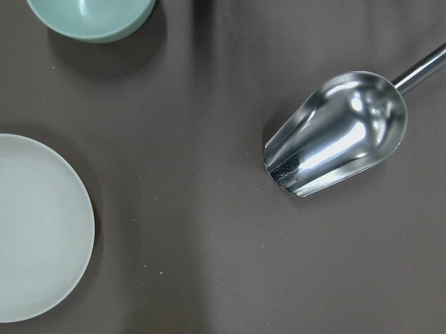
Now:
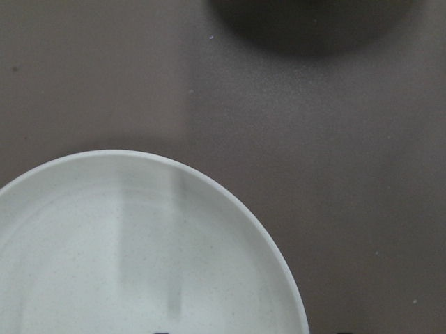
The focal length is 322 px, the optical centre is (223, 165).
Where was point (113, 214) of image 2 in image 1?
[5, 166]
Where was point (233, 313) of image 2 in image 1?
[69, 210]
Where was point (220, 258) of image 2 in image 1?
[62, 184]
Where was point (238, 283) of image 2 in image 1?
[71, 196]
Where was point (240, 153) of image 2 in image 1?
[70, 131]
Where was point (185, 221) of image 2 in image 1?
[43, 167]
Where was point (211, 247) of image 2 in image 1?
[57, 179]
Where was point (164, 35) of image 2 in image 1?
[26, 66]
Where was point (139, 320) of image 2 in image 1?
[23, 217]
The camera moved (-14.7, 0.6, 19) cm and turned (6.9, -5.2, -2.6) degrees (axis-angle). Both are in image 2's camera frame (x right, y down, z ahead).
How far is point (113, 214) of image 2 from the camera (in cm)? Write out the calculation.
In image 1: (5, 166)
Lens distortion: small
Corrected for the turn = (5, 166) rotated by (-6.9, 5.2, 2.6) degrees = (44, 195)
Parallax in x = 44 - 113 = -69 px
Pixels from centre = 44 - 223 = -179 px
Depth = (focal length * move right - pixels from centre * move ahead) / parallax = (322 * (-14.7) - (-179) * 19) / (-69) = (-4733.4 - (-3401)) / (-69) = -1332.4 / (-69) = 19.3 cm
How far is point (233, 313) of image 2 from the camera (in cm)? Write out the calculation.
In image 1: (69, 210)
Lens distortion: small
Corrected for the turn = (69, 210) rotated by (-6.9, 5.2, 2.6) degrees = (98, 242)
Parallax in x = 98 - 233 = -135 px
Pixels from centre = 98 - 223 = -125 px
Depth = (focal length * move right - pixels from centre * move ahead) / parallax = (322 * (-14.7) - (-125) * 19) / (-135) = (-4733.4 - (-2375)) / (-135) = -2358.4 / (-135) = 17.5 cm
